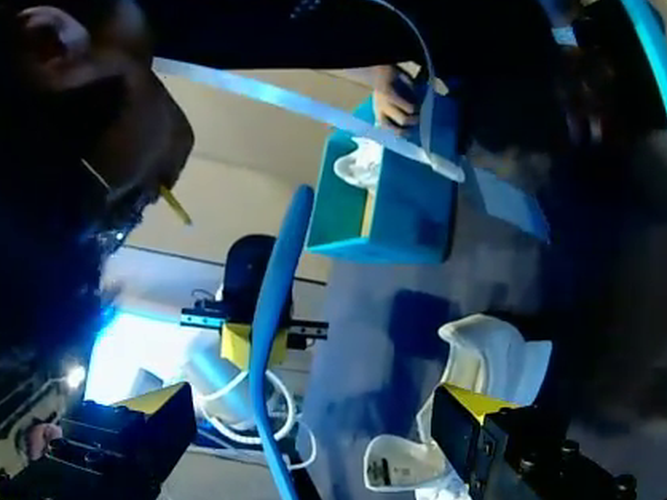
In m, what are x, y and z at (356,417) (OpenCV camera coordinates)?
(0.055, 0.371, 0.681)

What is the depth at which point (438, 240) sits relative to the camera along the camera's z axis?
520 millimetres

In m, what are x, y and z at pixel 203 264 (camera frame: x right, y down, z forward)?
(-0.739, 0.077, 1.815)

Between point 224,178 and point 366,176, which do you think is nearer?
point 366,176

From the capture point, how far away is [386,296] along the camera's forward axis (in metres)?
0.687

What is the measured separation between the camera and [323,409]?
34.76 inches

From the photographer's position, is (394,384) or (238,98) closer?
(394,384)

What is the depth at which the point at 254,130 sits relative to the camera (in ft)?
6.798

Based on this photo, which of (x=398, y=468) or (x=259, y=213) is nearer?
(x=398, y=468)

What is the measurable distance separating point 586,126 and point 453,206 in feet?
0.873

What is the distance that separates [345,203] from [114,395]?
1.762 metres

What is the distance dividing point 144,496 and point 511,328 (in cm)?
33.2

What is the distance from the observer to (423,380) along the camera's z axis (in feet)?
1.648

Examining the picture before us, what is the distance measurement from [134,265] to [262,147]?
1.098m

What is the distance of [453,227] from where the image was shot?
51.8 cm

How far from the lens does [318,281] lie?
6.680 feet

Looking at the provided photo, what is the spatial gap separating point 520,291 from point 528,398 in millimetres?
130

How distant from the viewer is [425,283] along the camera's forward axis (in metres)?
0.566

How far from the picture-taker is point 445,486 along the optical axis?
268 millimetres

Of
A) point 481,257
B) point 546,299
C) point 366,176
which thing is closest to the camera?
point 546,299

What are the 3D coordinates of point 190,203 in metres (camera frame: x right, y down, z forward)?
(-0.852, -0.286, 1.878)

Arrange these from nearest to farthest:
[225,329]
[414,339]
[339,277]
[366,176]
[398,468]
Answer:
[225,329] < [398,468] < [414,339] < [366,176] < [339,277]

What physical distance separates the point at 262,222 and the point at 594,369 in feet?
6.258
